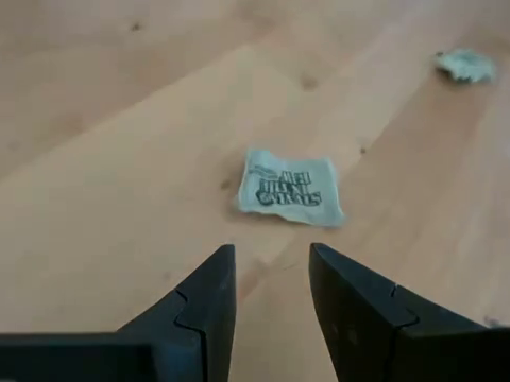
The packet, length end to end?
Answer:
4.8 centimetres or so.
Let me know the depth of the packet.
Answer:
It's about 15.9 centimetres away.
